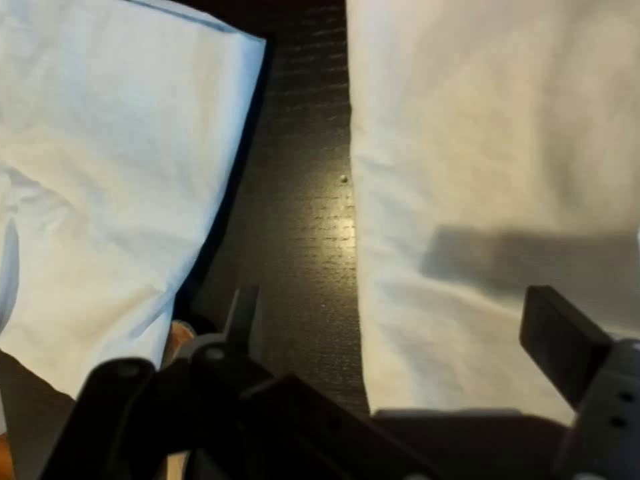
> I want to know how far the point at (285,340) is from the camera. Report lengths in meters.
0.28 metres
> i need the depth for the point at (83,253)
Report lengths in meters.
0.31 metres
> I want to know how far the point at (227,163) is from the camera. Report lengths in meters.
0.27 metres
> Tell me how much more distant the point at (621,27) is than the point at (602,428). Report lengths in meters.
0.09 metres
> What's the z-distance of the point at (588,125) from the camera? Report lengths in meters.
0.19 metres
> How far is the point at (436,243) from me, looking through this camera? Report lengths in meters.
0.22 metres
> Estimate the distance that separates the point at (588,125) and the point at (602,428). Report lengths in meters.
0.14 metres
